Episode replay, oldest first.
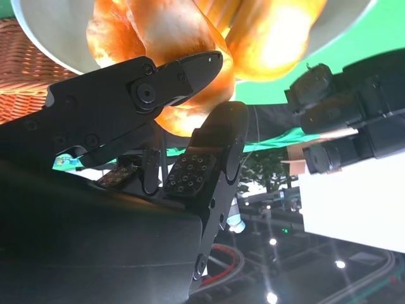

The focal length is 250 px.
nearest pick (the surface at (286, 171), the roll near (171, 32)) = the roll near (171, 32)
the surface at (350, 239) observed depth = 2.039 m
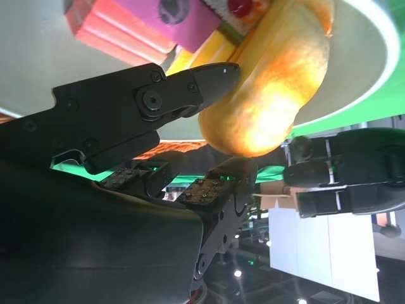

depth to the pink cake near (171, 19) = 0.125 m
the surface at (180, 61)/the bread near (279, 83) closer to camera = the bread near (279, 83)
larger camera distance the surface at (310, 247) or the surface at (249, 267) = the surface at (249, 267)
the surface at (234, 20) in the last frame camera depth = 0.136 m
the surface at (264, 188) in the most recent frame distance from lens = 2.094 m
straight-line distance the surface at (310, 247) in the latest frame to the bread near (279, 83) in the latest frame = 2.265 m
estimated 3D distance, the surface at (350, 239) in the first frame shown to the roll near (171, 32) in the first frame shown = 2.422 m
